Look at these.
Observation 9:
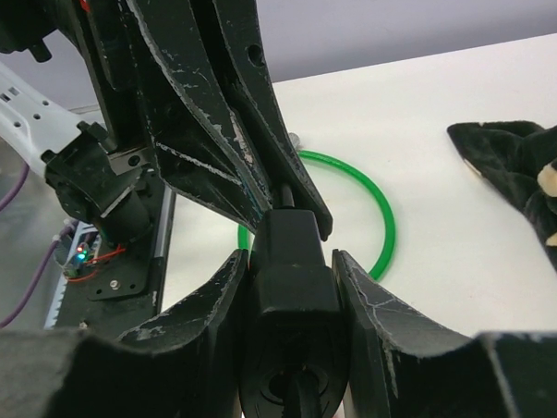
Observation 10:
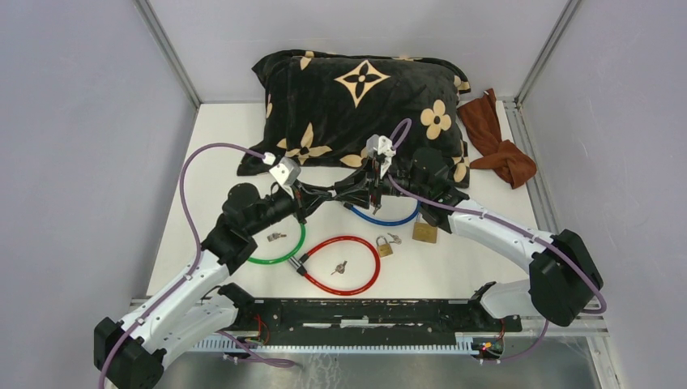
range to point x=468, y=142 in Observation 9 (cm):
50
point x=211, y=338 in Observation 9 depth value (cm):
8
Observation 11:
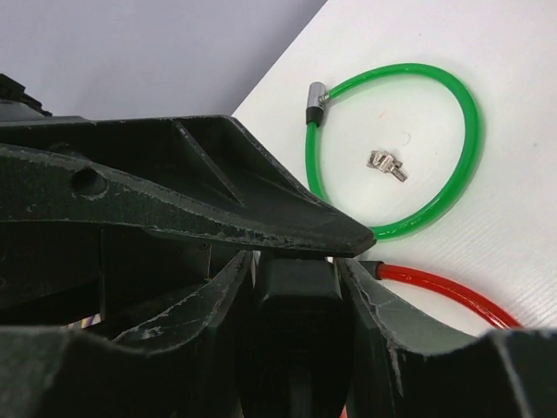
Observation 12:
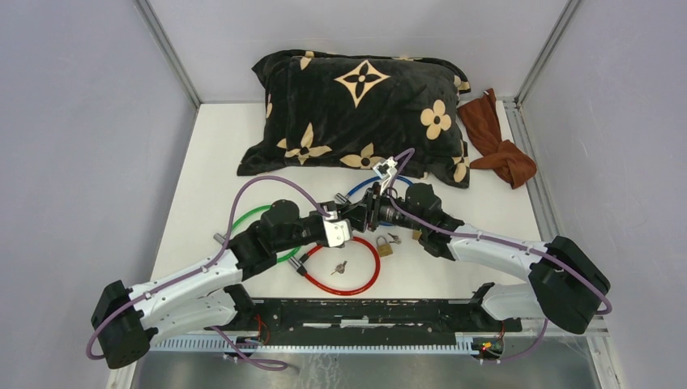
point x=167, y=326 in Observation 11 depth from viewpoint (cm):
8
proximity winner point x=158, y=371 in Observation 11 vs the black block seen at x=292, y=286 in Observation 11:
point x=158, y=371 in Observation 11
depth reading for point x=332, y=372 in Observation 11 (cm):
10
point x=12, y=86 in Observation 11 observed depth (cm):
24
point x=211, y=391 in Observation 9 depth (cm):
8
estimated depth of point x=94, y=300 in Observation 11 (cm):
16
